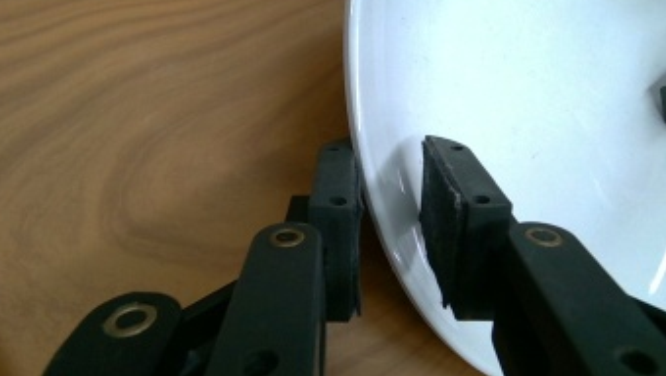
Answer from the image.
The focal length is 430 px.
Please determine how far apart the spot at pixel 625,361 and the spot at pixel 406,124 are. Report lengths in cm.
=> 7 centimeters
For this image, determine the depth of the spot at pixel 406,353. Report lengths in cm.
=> 13 centimeters
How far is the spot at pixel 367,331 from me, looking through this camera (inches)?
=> 5 inches
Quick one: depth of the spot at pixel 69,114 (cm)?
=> 11 centimeters
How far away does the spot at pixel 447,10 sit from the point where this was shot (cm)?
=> 12 centimeters
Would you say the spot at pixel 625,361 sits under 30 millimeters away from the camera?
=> no
